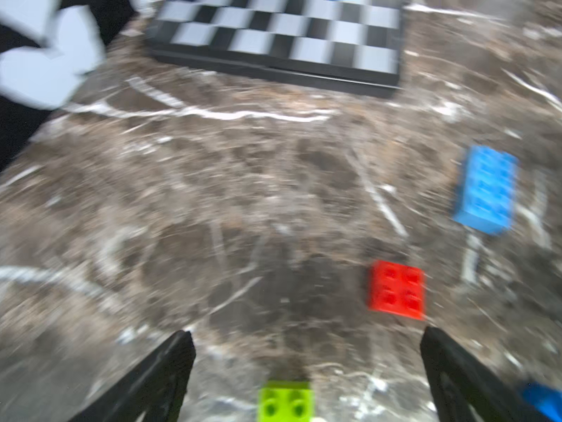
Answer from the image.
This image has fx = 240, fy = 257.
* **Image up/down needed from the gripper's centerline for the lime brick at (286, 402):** Down
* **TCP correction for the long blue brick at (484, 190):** Right: 143 millimeters / up: 13 millimeters
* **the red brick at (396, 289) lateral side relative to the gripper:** Right
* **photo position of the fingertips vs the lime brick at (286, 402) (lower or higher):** Higher
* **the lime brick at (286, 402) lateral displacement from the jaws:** Left: 10 millimeters
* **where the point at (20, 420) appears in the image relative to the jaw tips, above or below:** Below
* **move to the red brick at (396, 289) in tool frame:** Right: 63 millimeters / down: 34 millimeters / forward: 58 millimeters
